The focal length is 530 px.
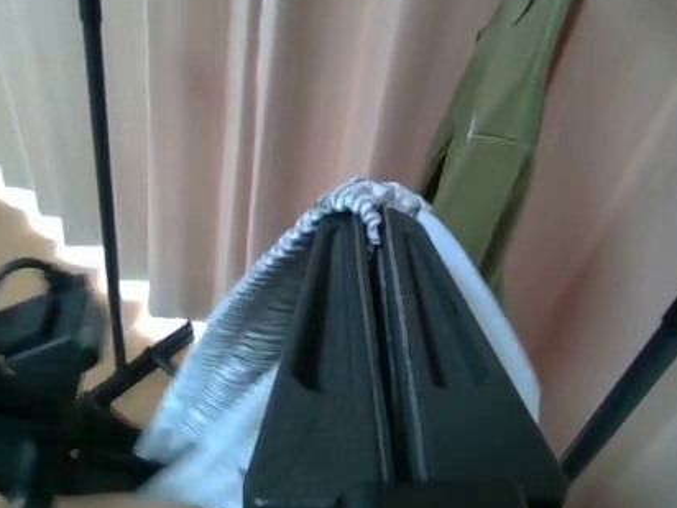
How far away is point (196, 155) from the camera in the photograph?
79.9 cm

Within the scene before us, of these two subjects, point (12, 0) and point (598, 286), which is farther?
point (12, 0)

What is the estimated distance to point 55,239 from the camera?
1.27 m

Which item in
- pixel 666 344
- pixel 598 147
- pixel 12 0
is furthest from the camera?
pixel 12 0

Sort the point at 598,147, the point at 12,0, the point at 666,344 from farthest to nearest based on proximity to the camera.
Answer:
the point at 12,0
the point at 598,147
the point at 666,344

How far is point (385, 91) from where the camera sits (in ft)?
2.00

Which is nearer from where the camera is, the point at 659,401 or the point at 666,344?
the point at 666,344

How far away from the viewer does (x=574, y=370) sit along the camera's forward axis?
2.238ft

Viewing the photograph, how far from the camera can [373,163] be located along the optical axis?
670 mm

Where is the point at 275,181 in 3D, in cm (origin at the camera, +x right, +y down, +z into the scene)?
(-8.7, -10.0, 73.6)

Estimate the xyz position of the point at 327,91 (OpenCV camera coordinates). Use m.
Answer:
(-0.013, -0.198, 0.646)

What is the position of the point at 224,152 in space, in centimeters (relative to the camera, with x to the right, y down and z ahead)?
(-17.3, -15.5, 80.5)

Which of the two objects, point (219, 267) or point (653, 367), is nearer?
point (653, 367)

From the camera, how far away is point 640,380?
0.41 metres

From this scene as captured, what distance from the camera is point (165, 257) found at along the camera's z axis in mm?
972

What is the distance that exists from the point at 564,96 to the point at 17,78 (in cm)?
95.9

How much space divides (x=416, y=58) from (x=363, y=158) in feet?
0.47

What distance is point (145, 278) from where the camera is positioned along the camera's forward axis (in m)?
1.15

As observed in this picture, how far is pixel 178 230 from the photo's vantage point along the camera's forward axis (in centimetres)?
89.8

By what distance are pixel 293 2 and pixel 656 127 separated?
0.39m

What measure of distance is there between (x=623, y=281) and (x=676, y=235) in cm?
7.7

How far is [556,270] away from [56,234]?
44.27 inches

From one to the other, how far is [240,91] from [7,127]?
0.70 meters
